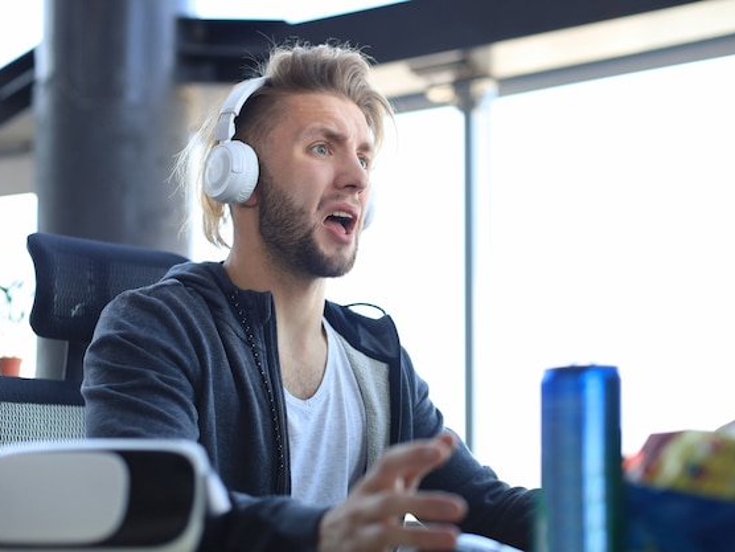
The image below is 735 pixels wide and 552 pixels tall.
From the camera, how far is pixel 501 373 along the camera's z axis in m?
3.99

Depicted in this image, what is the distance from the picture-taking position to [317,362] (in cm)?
189

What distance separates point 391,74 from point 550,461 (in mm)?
3425

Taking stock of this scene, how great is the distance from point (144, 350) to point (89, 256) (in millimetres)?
469

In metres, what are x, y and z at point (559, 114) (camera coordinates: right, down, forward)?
(0.71, -0.59, 4.11)

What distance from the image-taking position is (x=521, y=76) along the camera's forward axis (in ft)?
13.8

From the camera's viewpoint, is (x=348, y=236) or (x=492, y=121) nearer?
(x=348, y=236)

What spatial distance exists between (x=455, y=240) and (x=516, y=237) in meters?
0.22

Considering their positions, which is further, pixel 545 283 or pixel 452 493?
pixel 545 283

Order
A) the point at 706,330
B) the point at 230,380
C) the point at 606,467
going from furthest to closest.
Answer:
the point at 706,330 → the point at 230,380 → the point at 606,467

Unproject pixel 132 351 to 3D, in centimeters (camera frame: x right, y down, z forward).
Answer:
(-31, 10, 149)

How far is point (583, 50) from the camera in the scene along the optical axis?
3.86m

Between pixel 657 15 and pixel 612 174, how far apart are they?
605 mm

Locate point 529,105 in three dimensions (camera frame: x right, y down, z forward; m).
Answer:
(0.62, -0.65, 4.24)

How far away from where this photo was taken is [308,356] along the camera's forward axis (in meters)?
1.88

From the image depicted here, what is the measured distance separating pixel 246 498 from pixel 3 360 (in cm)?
341

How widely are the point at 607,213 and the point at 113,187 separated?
1.76 m

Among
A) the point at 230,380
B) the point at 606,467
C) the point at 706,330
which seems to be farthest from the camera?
the point at 706,330

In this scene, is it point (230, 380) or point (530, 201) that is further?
point (530, 201)

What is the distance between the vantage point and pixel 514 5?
372 cm

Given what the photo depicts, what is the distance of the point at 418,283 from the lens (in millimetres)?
4127

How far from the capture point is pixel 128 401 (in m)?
1.38

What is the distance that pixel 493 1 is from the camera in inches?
148
